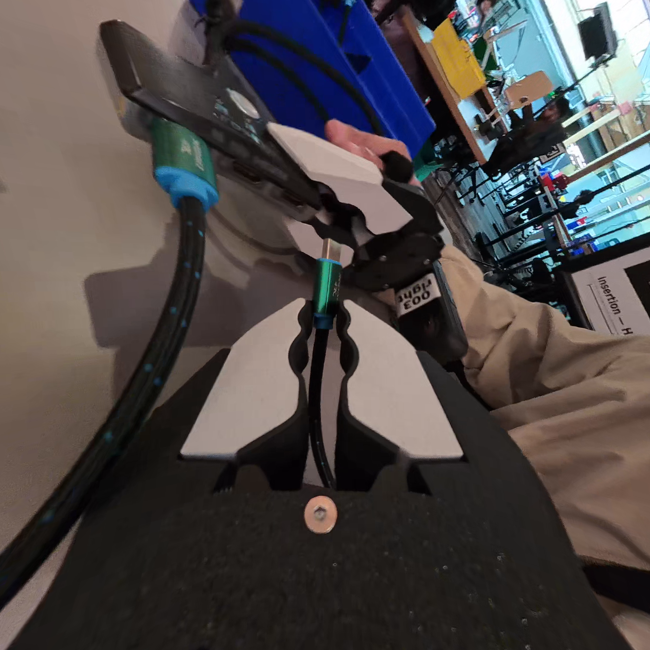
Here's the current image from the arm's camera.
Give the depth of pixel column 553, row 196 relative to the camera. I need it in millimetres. Pixel column 553, row 196 sits 3783 millimeters from the camera.
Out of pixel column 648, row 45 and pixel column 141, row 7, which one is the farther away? Out of pixel column 648, row 45 and pixel column 141, row 7, the one further from the camera is pixel column 648, row 45.
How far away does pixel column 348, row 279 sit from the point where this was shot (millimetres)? Along the camera's viewing axis, pixel column 348, row 279 is 232 millimeters out.
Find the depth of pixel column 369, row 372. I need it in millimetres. The depth of pixel column 369, row 372 is 85 millimeters.
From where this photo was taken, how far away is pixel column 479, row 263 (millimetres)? Looking through the camera, pixel column 479, row 263 is about 3091 millimeters away.
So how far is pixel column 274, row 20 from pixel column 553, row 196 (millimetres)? In the real scene, pixel column 274, row 20 and pixel column 553, row 196 are separated by 4993 millimeters, point to point.
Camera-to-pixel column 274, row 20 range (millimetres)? Looking through the camera, pixel column 274, row 20 is about 264 millimeters away.
